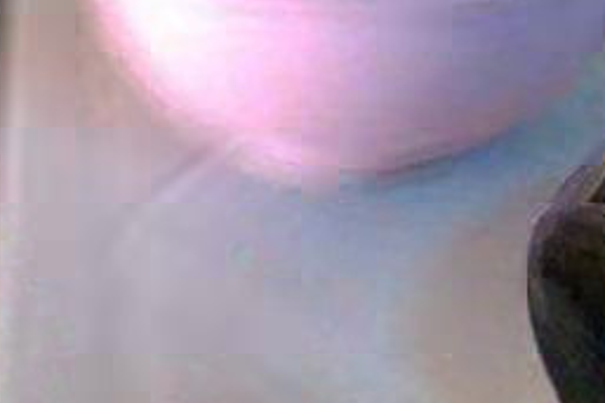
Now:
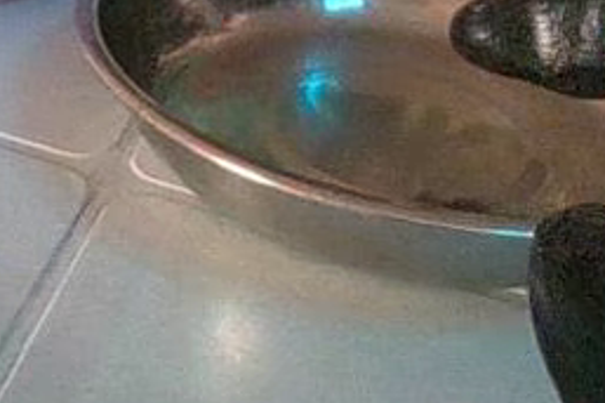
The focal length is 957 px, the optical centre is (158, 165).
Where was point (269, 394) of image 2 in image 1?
out of view
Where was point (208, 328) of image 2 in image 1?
out of view
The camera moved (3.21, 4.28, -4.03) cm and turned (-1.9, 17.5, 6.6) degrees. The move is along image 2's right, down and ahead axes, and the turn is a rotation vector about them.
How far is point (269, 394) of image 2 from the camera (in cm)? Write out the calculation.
Same point in image 1: out of view, so can't triangulate
Depth by eye ≈ 16.9 cm
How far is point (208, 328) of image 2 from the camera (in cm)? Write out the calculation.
Same point in image 1: out of view, so can't triangulate
Depth by eye ≈ 18.3 cm
